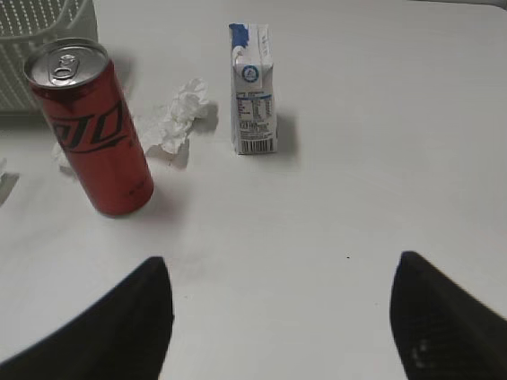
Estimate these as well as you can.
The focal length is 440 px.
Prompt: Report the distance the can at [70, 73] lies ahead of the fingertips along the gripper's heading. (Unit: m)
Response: 0.193 m ahead.

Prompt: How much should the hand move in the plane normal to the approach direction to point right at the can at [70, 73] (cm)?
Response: Move 13.2 cm left and 2.9 cm up.

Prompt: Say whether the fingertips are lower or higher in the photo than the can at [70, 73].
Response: In the photo, the fingertips appear lower than the can at [70, 73].

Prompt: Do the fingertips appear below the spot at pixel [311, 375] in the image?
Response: No.

